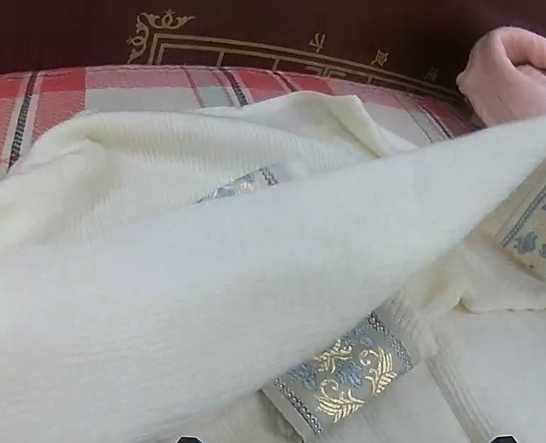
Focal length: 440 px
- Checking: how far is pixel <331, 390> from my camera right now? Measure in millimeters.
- about 151 millimeters
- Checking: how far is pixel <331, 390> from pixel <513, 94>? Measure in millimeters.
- about 328 millimeters
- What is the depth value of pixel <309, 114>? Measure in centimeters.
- about 30.1 centimeters
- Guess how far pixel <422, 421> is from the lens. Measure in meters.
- about 0.160 meters
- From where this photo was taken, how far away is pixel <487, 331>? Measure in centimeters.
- about 21.0 centimeters
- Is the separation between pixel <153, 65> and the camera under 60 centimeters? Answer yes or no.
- yes
